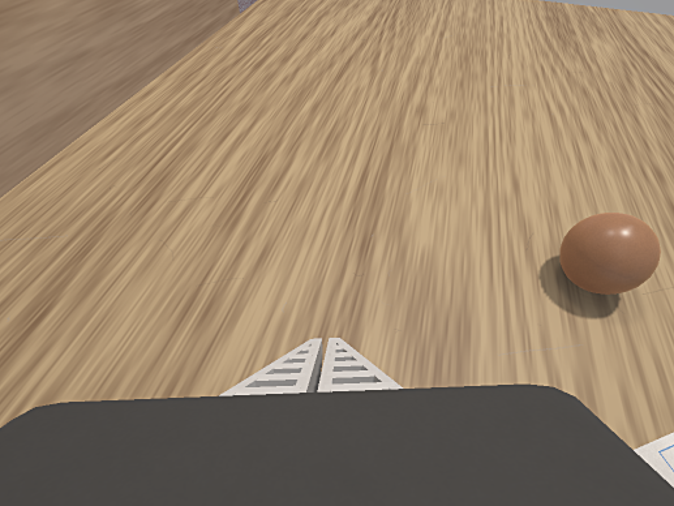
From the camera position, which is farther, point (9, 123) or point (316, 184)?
point (9, 123)

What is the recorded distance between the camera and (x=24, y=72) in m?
0.347

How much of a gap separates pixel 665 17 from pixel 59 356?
0.780 meters

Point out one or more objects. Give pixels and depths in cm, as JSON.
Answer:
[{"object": "ball", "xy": [609, 253], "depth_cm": 15.8}]

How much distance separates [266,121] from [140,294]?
0.581 ft

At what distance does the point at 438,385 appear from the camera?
15.2 cm

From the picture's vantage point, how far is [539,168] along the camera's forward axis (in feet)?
0.847

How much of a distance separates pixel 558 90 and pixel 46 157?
20.46 inches

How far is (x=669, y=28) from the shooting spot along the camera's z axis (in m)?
0.463

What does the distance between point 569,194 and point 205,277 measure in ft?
0.808

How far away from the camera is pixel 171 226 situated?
219mm

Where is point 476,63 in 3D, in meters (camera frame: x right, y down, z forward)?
(0.152, -0.204, 0.380)

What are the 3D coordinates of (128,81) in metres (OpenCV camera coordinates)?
(-0.258, -0.212, 0.460)

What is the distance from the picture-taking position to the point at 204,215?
225mm

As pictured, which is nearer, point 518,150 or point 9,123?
point 518,150

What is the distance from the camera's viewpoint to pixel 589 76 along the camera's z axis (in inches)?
14.30

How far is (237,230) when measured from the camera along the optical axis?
0.712 feet
